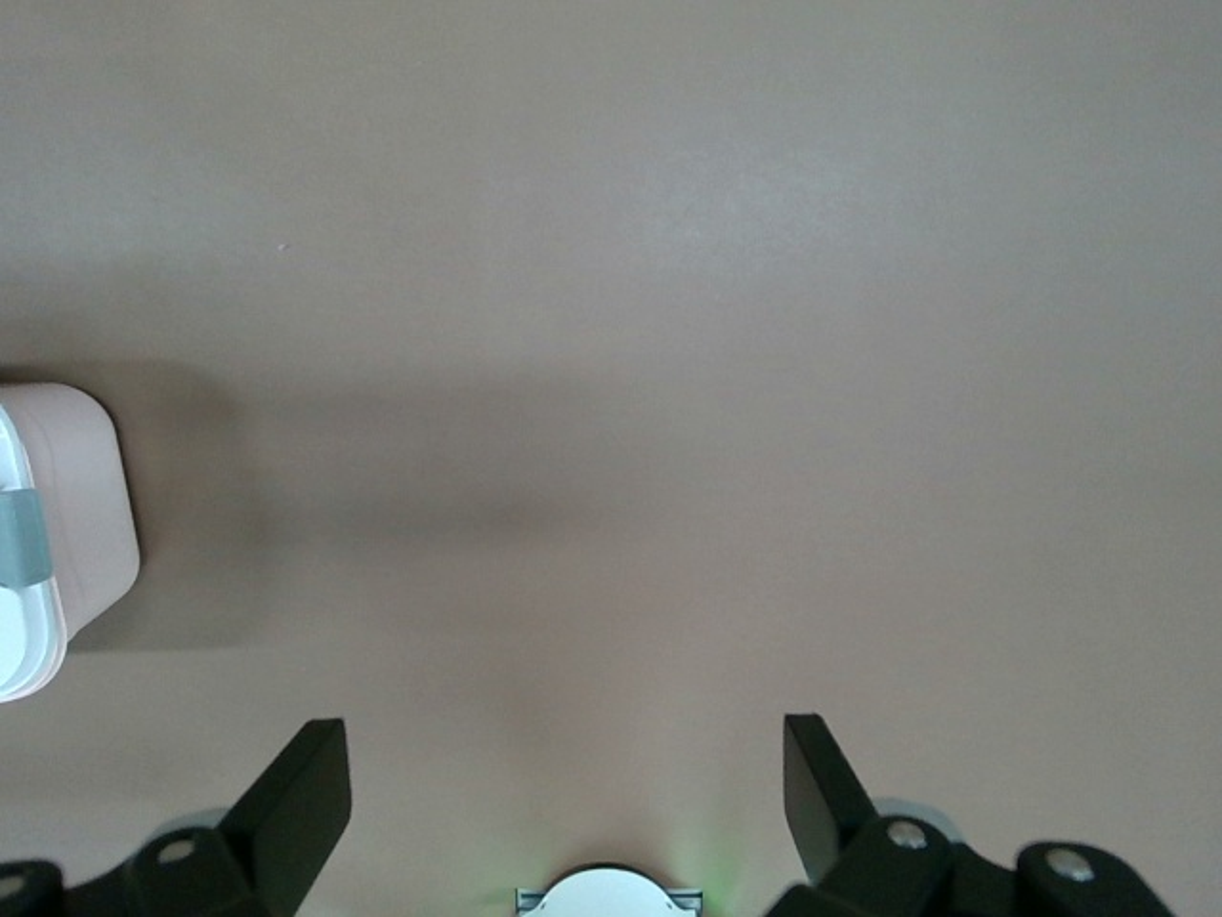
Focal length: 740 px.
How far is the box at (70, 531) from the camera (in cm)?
58.0
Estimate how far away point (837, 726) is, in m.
0.68
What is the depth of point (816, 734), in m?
0.14
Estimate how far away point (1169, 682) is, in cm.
66.6
